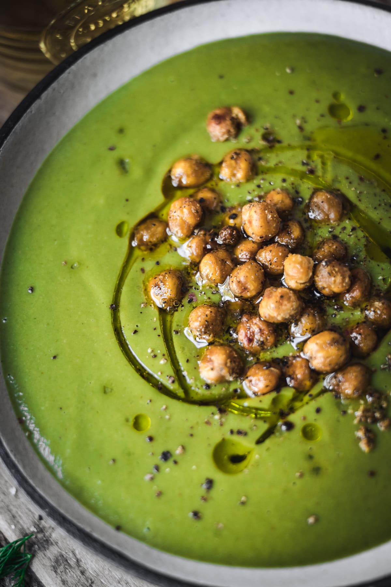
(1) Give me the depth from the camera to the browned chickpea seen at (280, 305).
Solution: 16.3 centimeters.
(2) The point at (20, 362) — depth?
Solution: 17.9 centimeters.
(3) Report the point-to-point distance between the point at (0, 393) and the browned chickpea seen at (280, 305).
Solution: 7.7 centimeters.
